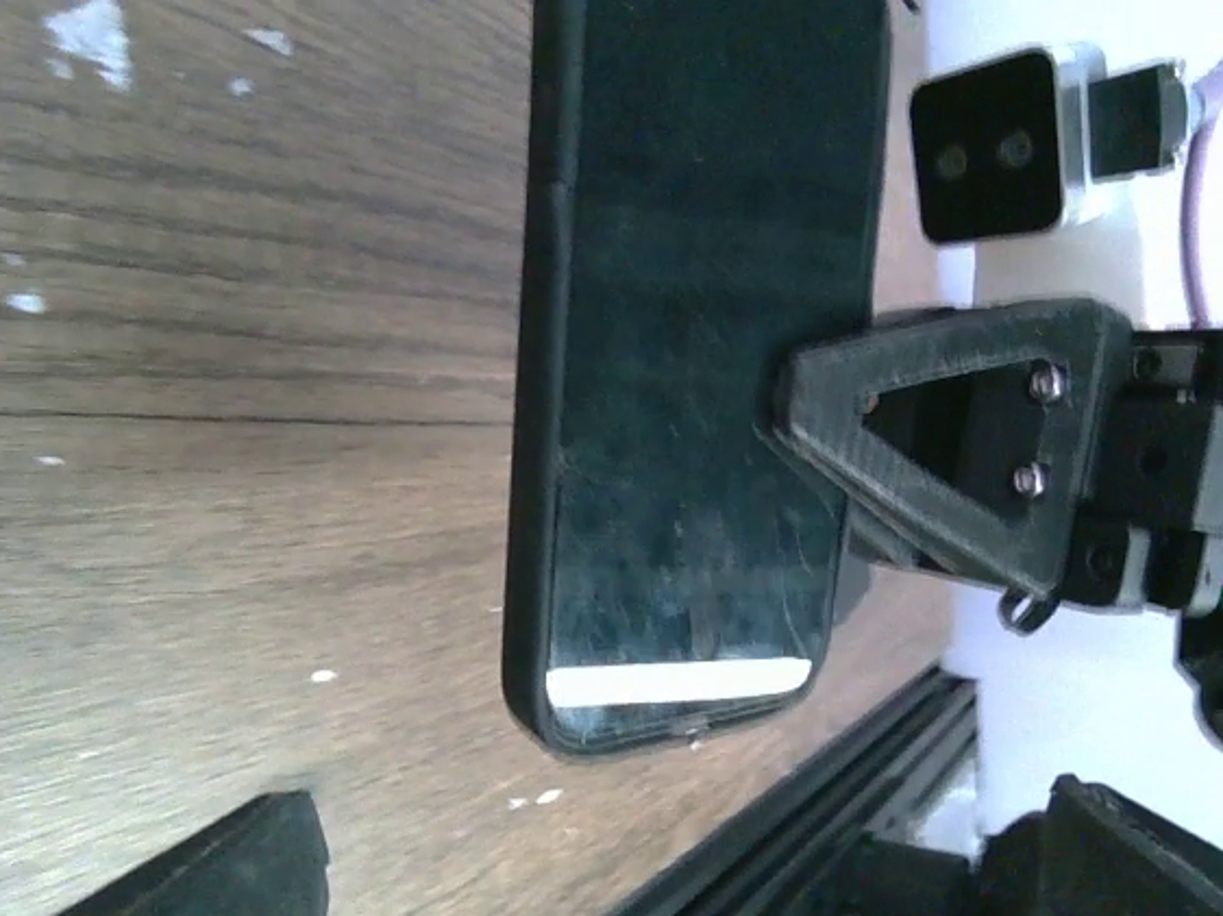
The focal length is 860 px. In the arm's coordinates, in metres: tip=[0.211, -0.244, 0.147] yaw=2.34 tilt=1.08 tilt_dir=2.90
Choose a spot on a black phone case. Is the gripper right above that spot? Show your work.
Black phone case: at (545, 340)
Going straight down, the gripper lands at: (97, 726)
Offset right in the picture ≈ 0.017 m
Offset up in the picture ≈ 0.065 m
Picture right, in the arm's axes = (cos(yaw), sin(yaw)) = (cos(2.34), sin(2.34)) = (-0.696, 0.718)
Picture up, in the arm's axes = (-sin(yaw), cos(yaw)) = (-0.718, -0.696)
Move = offset right × picture right + offset up × picture up = 0.017 × (-0.696, 0.718) + 0.065 × (-0.718, -0.696) = (-0.059, -0.033) m
Target = tip + move = (0.211, -0.244) + (-0.059, -0.033) = (0.152, -0.277) m
Distance to move = √((-0.059)² + (-0.033)²) = 0.068 m
Lined up (within 0.02 m)? 0.068 ≥ 0.02, so no
